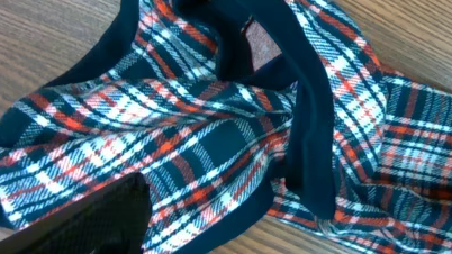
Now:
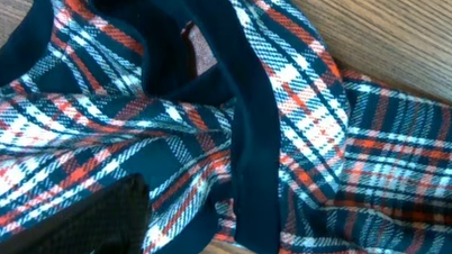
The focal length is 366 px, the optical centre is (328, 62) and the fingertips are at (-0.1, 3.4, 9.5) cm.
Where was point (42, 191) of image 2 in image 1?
[136, 161]
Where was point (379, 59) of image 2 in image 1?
[382, 44]
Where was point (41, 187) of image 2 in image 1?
[136, 157]
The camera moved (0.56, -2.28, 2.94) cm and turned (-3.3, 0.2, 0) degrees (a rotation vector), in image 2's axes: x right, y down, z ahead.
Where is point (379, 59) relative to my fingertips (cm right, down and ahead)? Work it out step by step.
Match in image 1: (382, 44)
Lens distortion: small
With the camera's turn undone = (382, 44) rotated by (3.3, -0.2, 0) degrees = (381, 23)
Disparity in y = 23 − 59 = -36 px
Pixels from centre = 23 − 62 = -39 px
Depth = (focal length × move down − pixels from centre × move ahead) / disparity = (366 × (-2.28) − (-39) × 2.94) / (-36) = (-834.48 − (-114.66)) / (-36) = -719.82 / (-36) = 20.0 cm
Right of the camera = (x − centre x) × depth / focal length = (379 − 328) × 20.0 / 366 = 2.8 cm
Down from the camera = (y − centre y) × depth / focal length = (59 − 62) × 20.0 / 366 = -0.2 cm
Offset = (right, down, depth) − fingertips = (2.8, -0.2, 20.0) − (-0.1, 3.4, 9.5) = (2.9, -3.6, 10.5) cm
Between the fingers? no
